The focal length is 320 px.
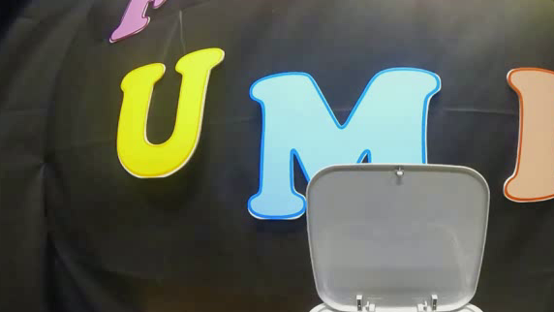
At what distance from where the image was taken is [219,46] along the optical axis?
24.58 inches

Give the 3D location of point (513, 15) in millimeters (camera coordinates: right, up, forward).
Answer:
(419, 365, 437)

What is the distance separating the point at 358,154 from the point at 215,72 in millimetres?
357

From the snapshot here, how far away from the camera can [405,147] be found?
467 mm

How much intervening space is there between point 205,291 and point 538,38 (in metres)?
0.923

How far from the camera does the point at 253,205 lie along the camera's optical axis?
562 millimetres

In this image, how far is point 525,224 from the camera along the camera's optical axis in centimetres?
40.5

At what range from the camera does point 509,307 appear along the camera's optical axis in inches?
15.77

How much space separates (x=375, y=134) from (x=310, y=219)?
249 millimetres

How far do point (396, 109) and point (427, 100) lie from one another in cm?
5.6

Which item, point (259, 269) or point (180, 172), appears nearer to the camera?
point (259, 269)

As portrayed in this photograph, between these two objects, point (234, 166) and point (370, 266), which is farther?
point (234, 166)

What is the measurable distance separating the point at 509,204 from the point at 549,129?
185 mm

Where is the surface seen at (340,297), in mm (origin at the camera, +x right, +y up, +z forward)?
(61, -178, 305)

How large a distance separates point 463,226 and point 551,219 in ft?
1.132

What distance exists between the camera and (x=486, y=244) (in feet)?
1.408

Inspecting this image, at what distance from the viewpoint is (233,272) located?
58.8 cm

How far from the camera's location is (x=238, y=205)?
1.902 ft

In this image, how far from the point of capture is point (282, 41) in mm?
579

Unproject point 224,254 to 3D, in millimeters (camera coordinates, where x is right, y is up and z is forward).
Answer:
(-118, -210, 594)

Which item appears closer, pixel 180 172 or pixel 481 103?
pixel 481 103
